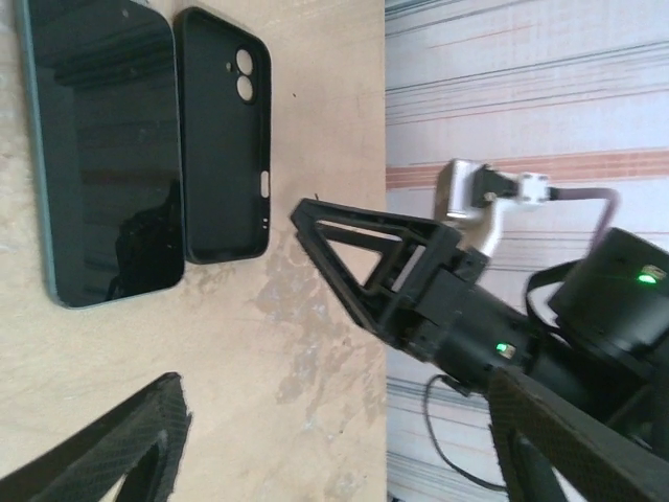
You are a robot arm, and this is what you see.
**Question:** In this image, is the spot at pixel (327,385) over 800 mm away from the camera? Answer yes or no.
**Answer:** no

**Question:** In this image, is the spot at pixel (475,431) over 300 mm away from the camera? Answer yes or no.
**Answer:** yes

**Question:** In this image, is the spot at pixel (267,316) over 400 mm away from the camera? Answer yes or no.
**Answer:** no

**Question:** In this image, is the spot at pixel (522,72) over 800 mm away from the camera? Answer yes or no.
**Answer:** no

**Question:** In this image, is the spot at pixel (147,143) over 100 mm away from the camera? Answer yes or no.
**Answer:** yes

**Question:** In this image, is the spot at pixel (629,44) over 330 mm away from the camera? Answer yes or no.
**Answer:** yes

